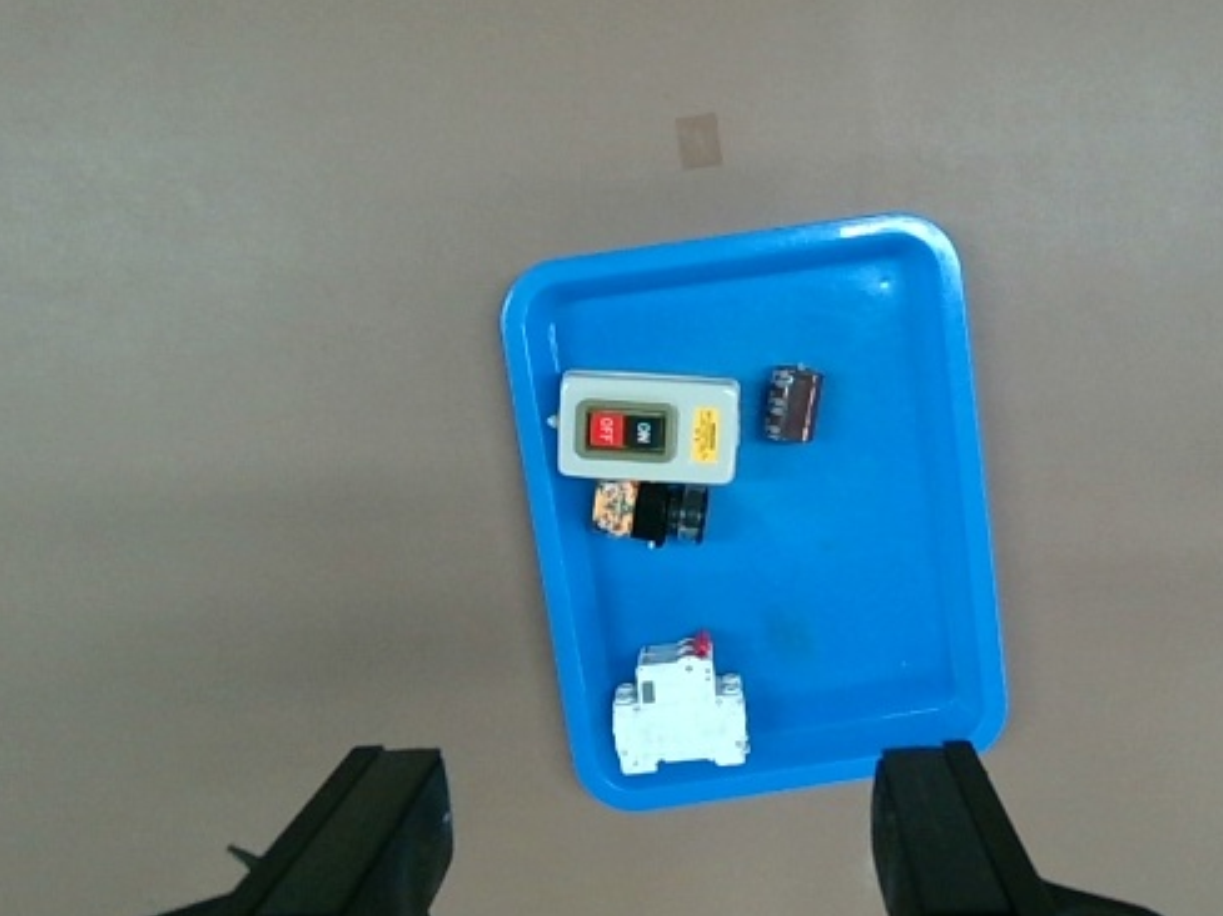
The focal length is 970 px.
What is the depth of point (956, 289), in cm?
54.5
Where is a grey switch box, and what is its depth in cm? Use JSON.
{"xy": [644, 429], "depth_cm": 52.8}
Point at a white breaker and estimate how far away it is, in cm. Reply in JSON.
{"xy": [679, 712], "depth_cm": 56.5}
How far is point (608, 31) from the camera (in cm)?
55.2
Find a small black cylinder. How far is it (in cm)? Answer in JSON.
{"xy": [791, 401], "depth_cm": 55.4}
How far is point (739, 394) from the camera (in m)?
0.544
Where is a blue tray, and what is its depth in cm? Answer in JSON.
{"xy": [954, 571], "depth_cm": 58.4}
